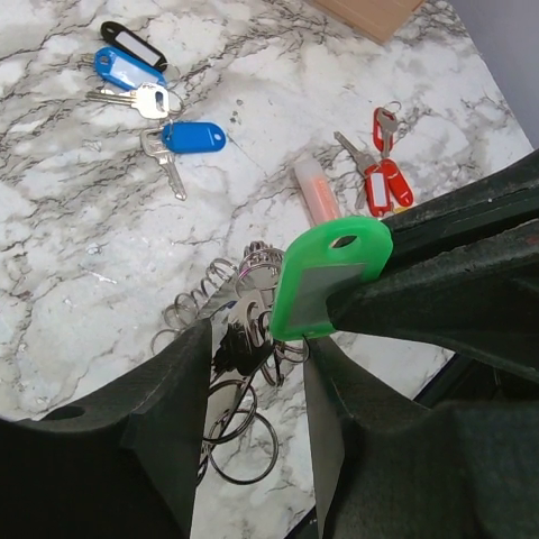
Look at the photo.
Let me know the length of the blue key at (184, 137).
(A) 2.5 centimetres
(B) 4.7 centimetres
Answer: (B)
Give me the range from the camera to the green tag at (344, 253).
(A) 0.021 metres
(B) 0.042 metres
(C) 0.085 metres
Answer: (C)
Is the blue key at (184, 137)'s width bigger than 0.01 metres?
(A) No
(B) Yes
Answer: (B)
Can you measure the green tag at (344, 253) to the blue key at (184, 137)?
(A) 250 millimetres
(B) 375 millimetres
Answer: (A)
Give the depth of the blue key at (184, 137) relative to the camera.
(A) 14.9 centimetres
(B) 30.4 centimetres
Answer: (B)
